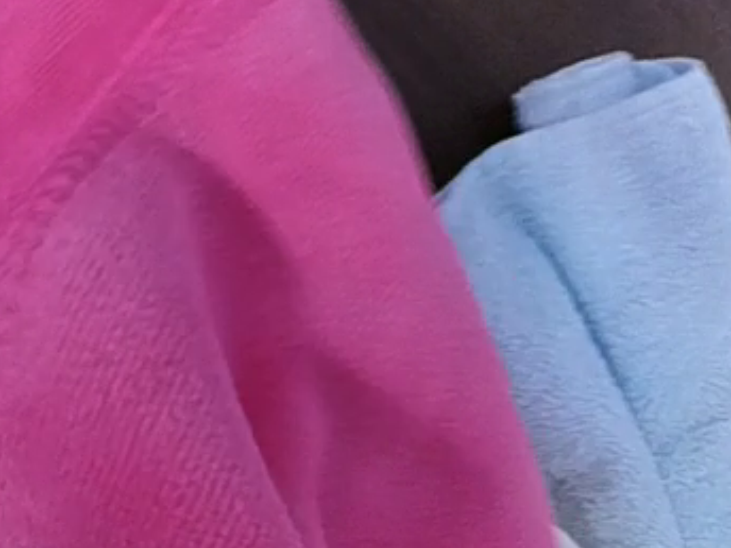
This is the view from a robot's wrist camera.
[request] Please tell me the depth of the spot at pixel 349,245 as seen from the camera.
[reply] around 11.9 cm
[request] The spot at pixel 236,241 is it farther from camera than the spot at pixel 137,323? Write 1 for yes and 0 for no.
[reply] 1
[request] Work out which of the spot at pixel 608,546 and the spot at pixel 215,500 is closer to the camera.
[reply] the spot at pixel 215,500
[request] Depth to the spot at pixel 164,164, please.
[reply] around 10.9 cm
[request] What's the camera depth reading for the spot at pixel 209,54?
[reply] around 11.4 cm
